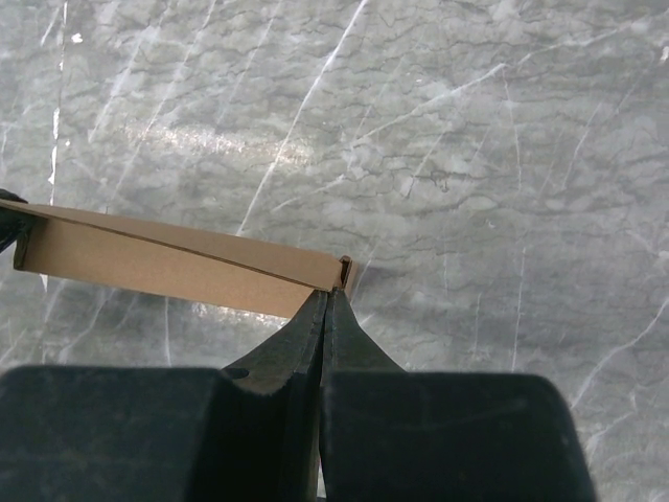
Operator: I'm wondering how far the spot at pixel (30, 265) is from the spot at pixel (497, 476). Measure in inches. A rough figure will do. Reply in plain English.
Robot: Straight-line distance, the spot at pixel (497, 476) to the spot at pixel (30, 265): 8 inches.
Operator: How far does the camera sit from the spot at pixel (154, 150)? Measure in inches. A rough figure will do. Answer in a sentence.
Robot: The spot at pixel (154, 150) is at a depth of 10 inches.
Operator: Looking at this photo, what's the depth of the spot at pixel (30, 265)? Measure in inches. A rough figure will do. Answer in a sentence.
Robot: Measured from the camera, the spot at pixel (30, 265) is 6 inches away.
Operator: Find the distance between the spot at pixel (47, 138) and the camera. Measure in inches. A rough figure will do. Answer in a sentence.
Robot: By my estimate, the spot at pixel (47, 138) is 10 inches from the camera.
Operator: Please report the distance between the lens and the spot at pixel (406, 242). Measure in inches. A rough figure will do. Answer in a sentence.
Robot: In camera coordinates, the spot at pixel (406, 242) has a depth of 9 inches.
